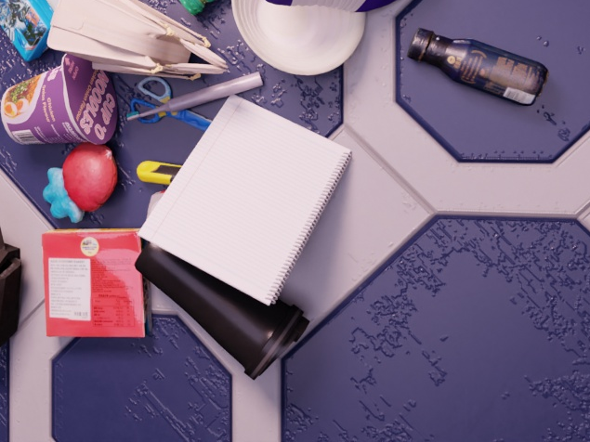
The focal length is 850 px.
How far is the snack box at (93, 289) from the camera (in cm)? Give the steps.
Edge pixels: (94, 229), (94, 337)
True span across the view ~ 14.8 cm
Span in the image = 337 - 229 = 108 px
Distance from the camera = focal length * true span / span in the image = 850 * 14.8 / 108 = 116.5 cm
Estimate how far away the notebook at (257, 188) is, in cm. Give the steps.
Edge pixels: (287, 119), (204, 271)
True span across the view ~ 21.4 cm
Span in the image = sqrt((287 - 204)**2 + (271 - 119)**2) = 173 px
Distance from the camera = focal length * true span / span in the image = 850 * 21.4 / 173 = 105.1 cm
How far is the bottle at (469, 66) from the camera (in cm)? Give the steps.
Edge pixels: (411, 42), (542, 88)
True span across the view ~ 16.8 cm
Span in the image = sqrt((542 - 411)**2 + (88 - 42)**2) = 139 px
Distance from the camera = focal length * true span / span in the image = 850 * 16.8 / 139 = 102.7 cm
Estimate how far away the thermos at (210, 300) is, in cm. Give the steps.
Edge pixels: (143, 240), (273, 361)
True span across the view ~ 22.7 cm
Span in the image = sqrt((273 - 143)**2 + (361 - 240)**2) = 178 px
Distance from the camera = focal length * true span / span in the image = 850 * 22.7 / 178 = 108.4 cm
